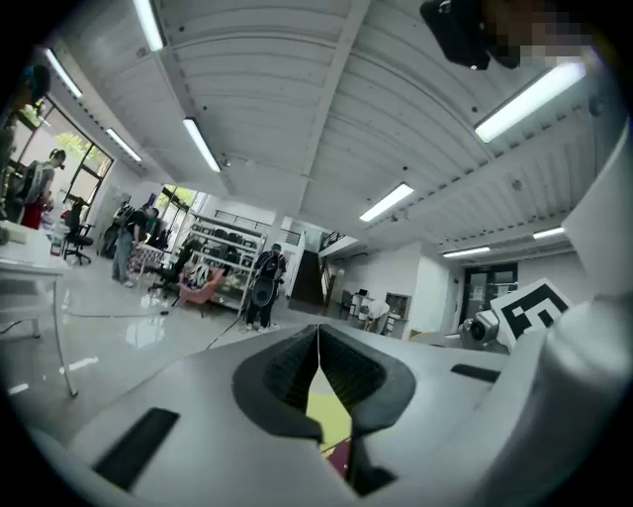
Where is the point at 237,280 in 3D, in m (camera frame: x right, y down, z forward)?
(-1.642, 0.605, 2.910)

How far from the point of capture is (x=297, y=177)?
8.405 feet

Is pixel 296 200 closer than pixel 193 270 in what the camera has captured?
No

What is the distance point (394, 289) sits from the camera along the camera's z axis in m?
3.816

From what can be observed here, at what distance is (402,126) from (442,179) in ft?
3.368

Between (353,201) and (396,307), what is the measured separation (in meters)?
2.864

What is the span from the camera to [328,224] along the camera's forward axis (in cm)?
394.6

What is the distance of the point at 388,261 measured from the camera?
438.4 centimetres

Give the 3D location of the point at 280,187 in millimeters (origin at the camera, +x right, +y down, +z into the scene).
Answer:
(-759, -1400, 3024)

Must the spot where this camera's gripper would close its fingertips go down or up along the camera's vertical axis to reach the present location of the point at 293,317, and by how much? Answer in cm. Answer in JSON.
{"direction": "down", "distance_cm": 155.6}

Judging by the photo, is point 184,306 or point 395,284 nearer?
point 184,306

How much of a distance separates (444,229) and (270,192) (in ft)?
13.509

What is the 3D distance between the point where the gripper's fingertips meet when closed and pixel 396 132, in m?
2.019

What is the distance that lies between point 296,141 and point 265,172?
1077mm

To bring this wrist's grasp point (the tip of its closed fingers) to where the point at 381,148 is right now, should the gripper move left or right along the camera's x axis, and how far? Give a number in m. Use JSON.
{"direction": "right", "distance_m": 0.814}

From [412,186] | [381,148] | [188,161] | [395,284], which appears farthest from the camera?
[395,284]

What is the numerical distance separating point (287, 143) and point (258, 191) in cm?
183.7

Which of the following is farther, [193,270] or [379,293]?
[379,293]

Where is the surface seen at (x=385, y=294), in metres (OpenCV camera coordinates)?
(2.054, 1.250, 4.055)

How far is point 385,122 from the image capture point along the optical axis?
120.2 centimetres

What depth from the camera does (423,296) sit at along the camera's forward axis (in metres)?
3.187

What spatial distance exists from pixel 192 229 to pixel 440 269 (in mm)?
6456

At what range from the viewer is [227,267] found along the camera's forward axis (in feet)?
10.237

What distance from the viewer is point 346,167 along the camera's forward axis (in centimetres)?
206.7

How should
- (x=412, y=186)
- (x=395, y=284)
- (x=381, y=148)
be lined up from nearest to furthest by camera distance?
(x=381, y=148), (x=412, y=186), (x=395, y=284)

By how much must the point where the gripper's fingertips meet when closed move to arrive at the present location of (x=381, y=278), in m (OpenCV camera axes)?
(2.079, 0.790, 4.338)

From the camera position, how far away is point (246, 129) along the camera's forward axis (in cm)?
164.8
